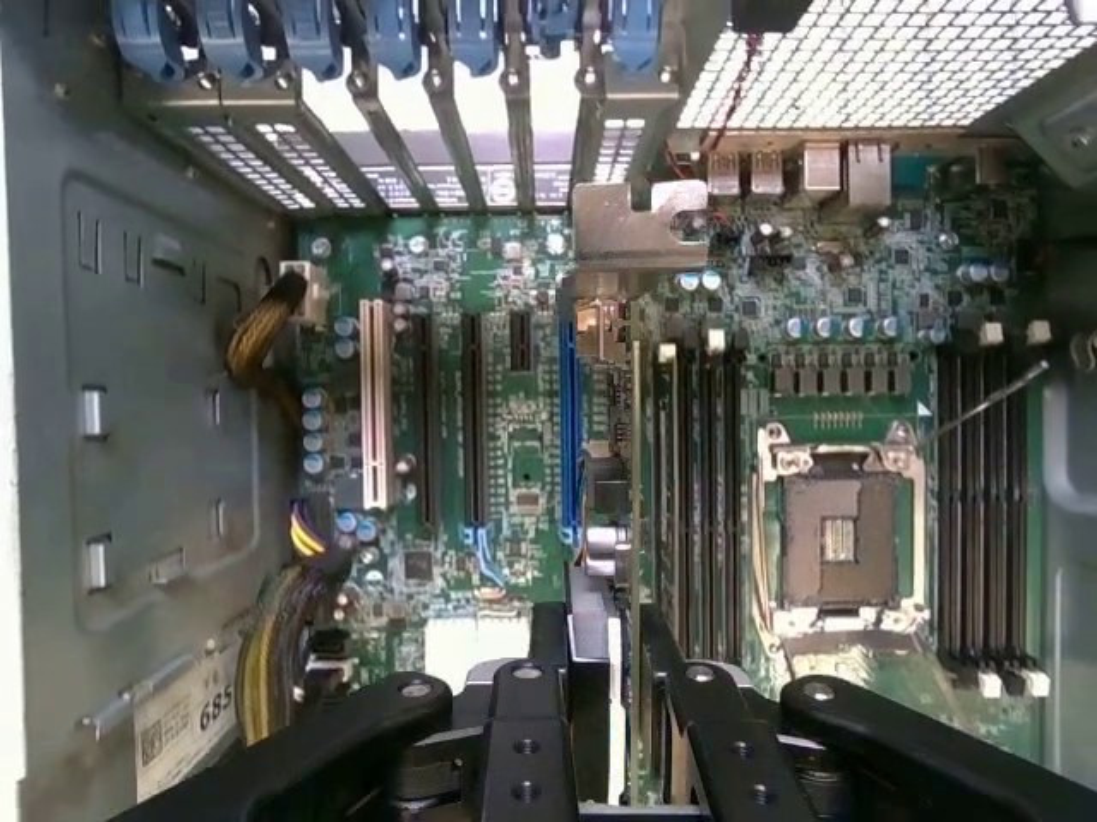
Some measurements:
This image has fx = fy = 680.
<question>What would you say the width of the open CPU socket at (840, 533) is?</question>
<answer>76 mm, roughly.</answer>
